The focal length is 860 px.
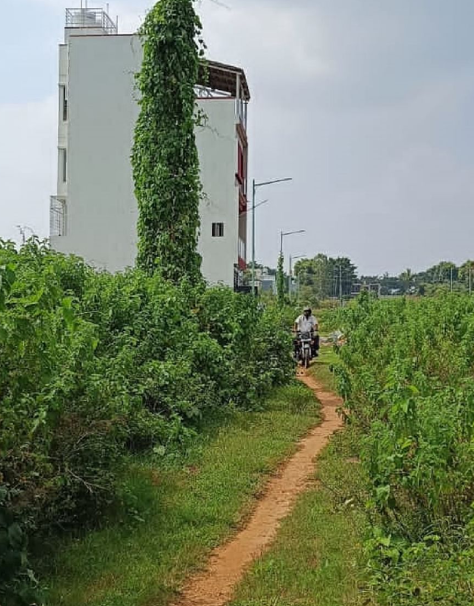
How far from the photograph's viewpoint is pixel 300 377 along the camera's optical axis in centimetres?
2057

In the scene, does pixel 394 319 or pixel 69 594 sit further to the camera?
pixel 394 319

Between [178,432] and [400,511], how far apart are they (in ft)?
14.7

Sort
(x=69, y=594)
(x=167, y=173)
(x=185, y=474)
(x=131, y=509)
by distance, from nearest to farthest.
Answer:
(x=69, y=594) < (x=131, y=509) < (x=185, y=474) < (x=167, y=173)

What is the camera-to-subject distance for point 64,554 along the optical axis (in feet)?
21.9

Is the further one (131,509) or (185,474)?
(185,474)

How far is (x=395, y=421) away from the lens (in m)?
6.33

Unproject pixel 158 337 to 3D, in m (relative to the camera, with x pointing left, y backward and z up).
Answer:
(1.13, -12.25, -0.50)

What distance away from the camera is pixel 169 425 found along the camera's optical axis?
10.2 metres

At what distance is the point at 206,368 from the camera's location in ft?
43.3

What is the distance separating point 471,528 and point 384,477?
92 centimetres

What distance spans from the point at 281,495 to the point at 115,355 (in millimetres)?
2787

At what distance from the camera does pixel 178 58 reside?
1610cm

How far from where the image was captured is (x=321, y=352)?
93.7 ft

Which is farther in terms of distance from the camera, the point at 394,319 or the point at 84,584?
the point at 394,319

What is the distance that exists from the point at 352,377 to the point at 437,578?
6.67 metres

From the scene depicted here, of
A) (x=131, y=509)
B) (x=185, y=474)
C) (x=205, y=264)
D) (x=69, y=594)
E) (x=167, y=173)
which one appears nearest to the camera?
(x=69, y=594)

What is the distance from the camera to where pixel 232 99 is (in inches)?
1519

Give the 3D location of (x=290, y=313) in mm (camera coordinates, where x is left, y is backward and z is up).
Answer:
(-1954, -31508, -408)

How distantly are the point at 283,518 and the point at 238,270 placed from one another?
3348cm

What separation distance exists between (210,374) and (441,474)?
25.3 ft

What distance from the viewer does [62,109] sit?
37.7 meters

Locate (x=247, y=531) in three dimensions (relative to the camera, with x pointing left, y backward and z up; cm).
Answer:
(-10, -783, -212)
